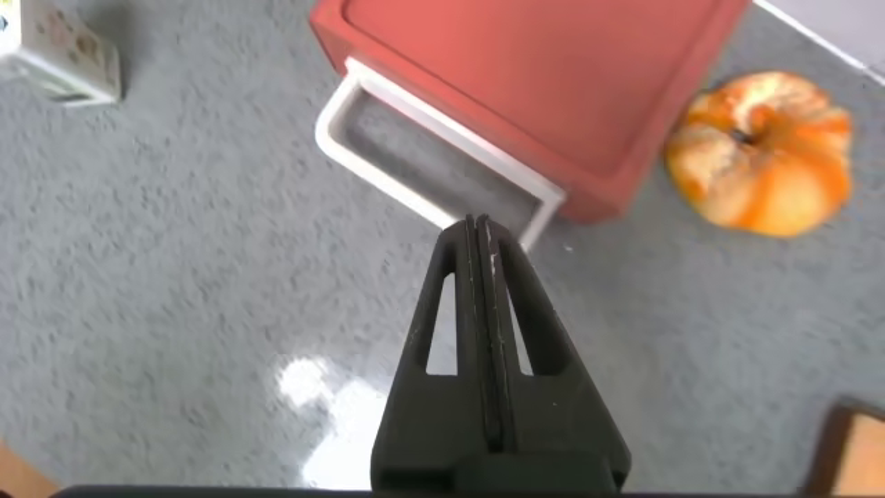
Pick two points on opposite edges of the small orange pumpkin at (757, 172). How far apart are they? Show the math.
Physical size ≈ 10.8 cm
Endpoints: (757, 72), (757, 233)
Apparent size = 233 - 72 = 161 px
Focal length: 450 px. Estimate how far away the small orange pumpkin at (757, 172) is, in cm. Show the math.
Depth = focal length × physical size / apparent size = 450 × 10.8 / 161 = 30.2 cm
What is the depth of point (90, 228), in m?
0.314
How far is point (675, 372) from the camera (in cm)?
30.2
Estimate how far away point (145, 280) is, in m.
0.311
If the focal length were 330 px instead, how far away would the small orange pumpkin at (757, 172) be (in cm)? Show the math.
Depth = focal length × physical size / apparent size = 330 × 10.8 / 161 = 22.1 cm
